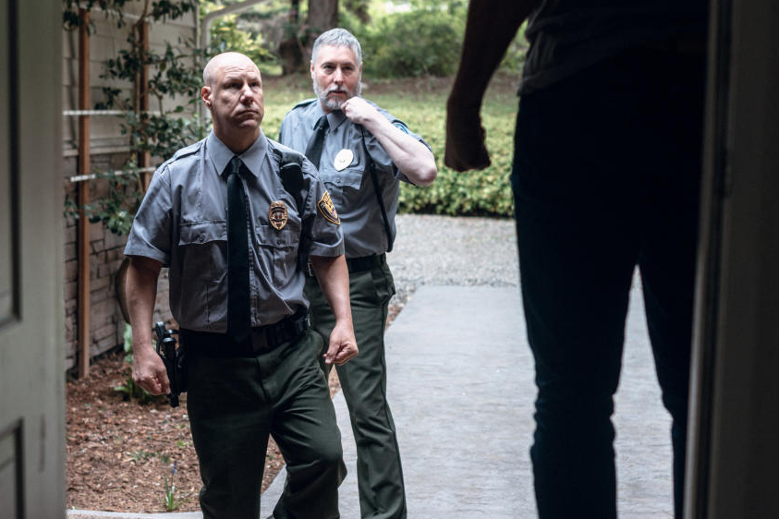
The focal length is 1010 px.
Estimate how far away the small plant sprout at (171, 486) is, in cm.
492.2
